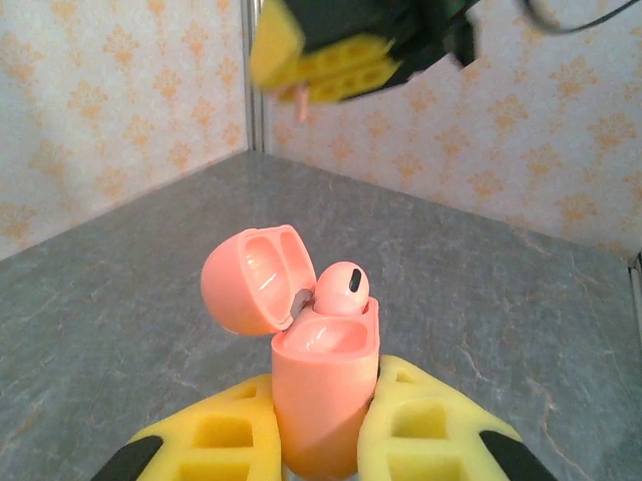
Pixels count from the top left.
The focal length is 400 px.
Prompt: Which is nearer in depth, the surface at (x=483, y=93) or the surface at (x=225, y=349)?
Response: surface at (x=225, y=349)

Prompt: farther from camera: the surface at (x=345, y=114) or the surface at (x=414, y=214)?
Response: surface at (x=345, y=114)

Prompt: Depth estimate for the surface at (x=391, y=139), please. Use centimetres. Number only.
Response: 73.0

